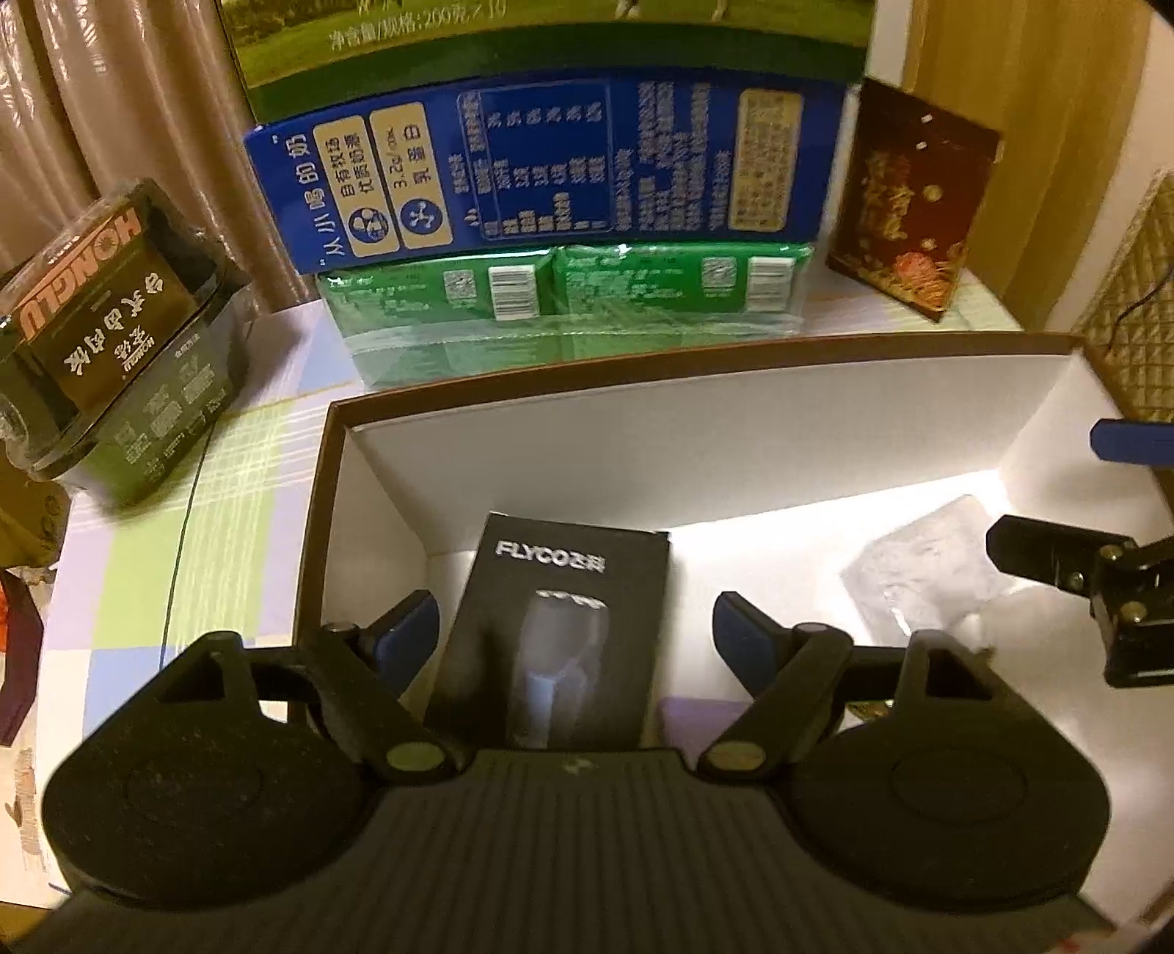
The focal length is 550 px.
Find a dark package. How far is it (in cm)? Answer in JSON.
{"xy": [548, 660], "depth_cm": 19.4}
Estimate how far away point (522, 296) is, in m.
0.27
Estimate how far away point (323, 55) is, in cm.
16.4
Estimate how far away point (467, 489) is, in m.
0.22
